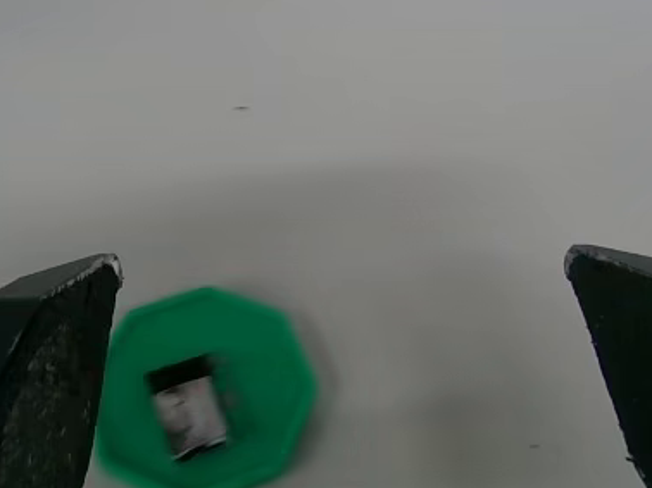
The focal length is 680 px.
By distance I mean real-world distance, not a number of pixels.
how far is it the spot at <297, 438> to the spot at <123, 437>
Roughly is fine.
3 cm
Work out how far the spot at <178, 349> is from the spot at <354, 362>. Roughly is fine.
4 cm
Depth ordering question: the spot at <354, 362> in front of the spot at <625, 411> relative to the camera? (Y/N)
N
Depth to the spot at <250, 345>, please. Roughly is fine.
15 cm
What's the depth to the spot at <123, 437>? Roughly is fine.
13 cm
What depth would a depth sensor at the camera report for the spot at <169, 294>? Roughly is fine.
16 cm
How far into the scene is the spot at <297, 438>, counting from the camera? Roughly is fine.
14 cm
